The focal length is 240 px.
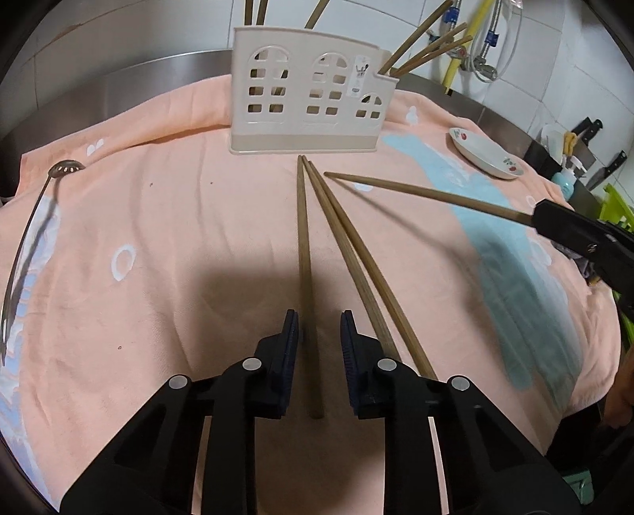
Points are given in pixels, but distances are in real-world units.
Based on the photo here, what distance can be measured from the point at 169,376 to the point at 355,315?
0.361 feet

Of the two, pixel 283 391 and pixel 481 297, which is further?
pixel 481 297

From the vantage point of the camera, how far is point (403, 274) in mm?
168

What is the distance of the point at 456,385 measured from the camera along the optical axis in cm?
6.3

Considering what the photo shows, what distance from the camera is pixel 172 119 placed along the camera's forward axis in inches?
8.93

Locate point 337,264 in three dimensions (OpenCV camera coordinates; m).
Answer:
(0.012, 0.005, 0.163)

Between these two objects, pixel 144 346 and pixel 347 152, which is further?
pixel 347 152

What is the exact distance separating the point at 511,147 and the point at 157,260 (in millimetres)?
740

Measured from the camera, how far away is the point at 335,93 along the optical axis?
21.7cm

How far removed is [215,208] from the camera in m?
0.177

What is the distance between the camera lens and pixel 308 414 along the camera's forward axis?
0.099 metres

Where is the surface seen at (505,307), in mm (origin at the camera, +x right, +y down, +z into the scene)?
(163, 45, 164)

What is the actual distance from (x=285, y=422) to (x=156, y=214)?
173mm

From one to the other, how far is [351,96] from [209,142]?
0.173m

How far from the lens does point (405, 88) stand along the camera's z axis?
36.3 centimetres

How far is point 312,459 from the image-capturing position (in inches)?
3.33

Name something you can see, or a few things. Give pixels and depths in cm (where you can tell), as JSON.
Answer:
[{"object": "cream utensil holder", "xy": [313, 92], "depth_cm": 21.0}, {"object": "metal slotted spoon", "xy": [65, 168]}]

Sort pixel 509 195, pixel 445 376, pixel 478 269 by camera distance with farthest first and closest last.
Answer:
pixel 509 195 → pixel 478 269 → pixel 445 376
